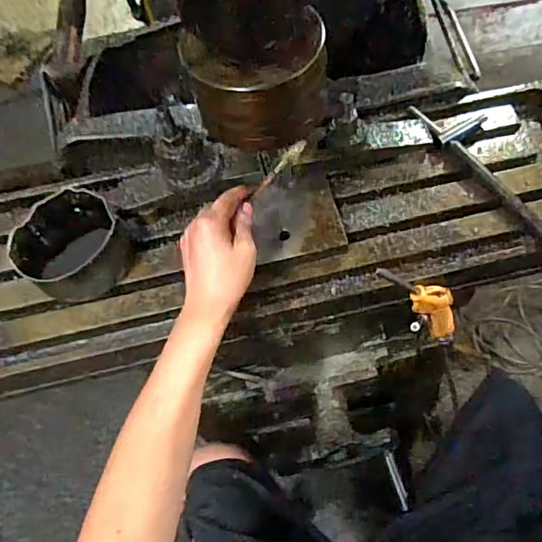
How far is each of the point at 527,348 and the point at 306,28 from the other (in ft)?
3.944

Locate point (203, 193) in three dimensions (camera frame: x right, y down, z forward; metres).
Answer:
(-0.066, -0.081, 0.565)

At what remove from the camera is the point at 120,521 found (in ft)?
1.183

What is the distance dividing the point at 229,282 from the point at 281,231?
135 mm

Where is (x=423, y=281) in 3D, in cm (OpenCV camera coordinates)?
(16.8, 1.3, 53.6)

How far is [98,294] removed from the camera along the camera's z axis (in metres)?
0.579

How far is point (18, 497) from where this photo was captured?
138.5cm

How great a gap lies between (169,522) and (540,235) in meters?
0.460

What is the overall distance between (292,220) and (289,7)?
9.06 inches

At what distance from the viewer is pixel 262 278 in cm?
54.8

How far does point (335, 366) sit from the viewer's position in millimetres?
684

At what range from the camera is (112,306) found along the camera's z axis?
0.582 meters

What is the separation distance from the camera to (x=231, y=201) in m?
0.483

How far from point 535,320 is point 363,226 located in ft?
3.453

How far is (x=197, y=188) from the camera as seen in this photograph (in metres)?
0.561

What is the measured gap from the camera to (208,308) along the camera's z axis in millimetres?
440

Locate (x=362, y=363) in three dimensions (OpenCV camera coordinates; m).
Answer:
(0.126, 0.124, 0.663)
